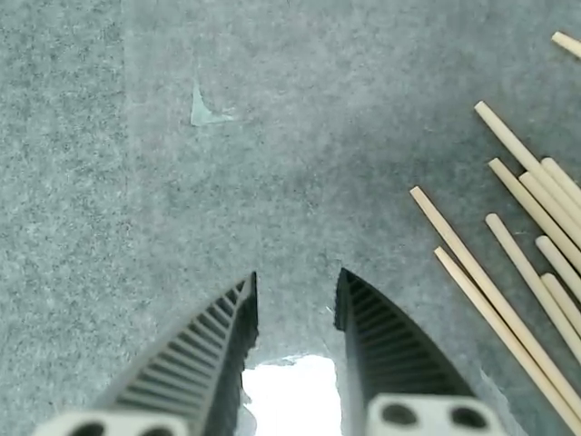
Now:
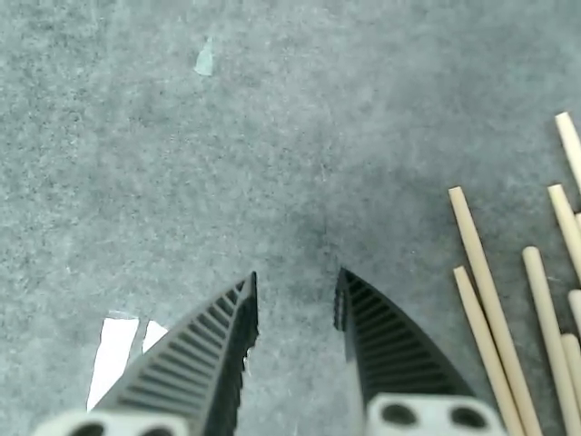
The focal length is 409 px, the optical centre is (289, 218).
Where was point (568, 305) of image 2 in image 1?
[539, 250]
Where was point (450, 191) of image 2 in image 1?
[412, 192]
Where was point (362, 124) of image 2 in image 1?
[329, 162]
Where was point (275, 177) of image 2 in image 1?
[277, 223]
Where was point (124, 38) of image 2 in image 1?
[140, 158]
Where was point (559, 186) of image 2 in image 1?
[497, 159]
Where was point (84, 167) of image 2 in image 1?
[141, 260]
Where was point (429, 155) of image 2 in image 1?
[387, 169]
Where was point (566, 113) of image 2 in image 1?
[484, 101]
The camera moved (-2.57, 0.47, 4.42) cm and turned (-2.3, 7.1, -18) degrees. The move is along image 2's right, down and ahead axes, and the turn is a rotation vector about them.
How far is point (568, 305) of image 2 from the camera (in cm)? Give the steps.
Same point in image 1: (539, 250)
Lens distortion: small
Corrected for the turn = (539, 250) rotated by (2.3, -7.1, 18) degrees = (456, 295)
Shift in x = 456 - 568 = -112 px
Pixels from centre = 456 - 289 = 167 px
Depth = (focal length · move right - pixels from centre · move ahead) / shift = (409 · (-2.57) - 167 · 4.42) / (-112) = (-1051.13 - 738.14) / (-112) = -1789.27 / (-112) = 16.0 cm
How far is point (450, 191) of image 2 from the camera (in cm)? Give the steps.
Same point in image 1: (412, 192)
Lens distortion: small
Corrected for the turn = (412, 192) rotated by (2.3, -7.1, 18) degrees = (364, 207)
Shift in x = 364 - 450 = -86 px
Pixels from centre = 364 - 289 = 75 px
Depth = (focal length · move right - pixels from centre · move ahead) / shift = (409 · (-2.57) - 75 · 4.42) / (-86) = (-1051.13 - 331.5) / (-86) = -1382.63 / (-86) = 16.1 cm
